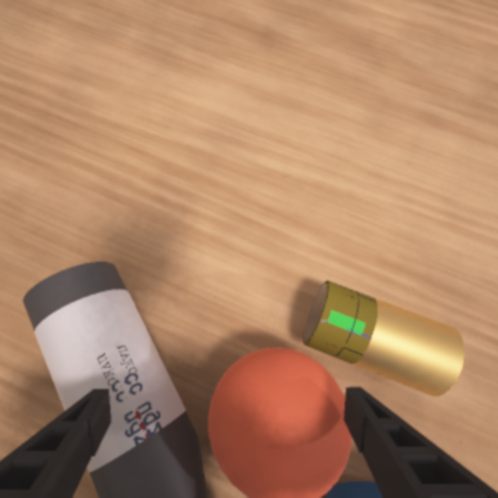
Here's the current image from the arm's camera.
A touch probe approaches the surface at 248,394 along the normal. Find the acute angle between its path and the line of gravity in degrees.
39°
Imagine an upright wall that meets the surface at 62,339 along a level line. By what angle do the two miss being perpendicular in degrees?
14°
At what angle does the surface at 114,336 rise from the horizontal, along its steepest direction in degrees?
35°
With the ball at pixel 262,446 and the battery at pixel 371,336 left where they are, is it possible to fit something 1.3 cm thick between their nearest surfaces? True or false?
false
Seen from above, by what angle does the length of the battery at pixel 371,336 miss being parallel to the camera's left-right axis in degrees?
21°
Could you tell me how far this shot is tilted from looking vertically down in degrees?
18°
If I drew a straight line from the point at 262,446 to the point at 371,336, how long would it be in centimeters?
6.5 cm
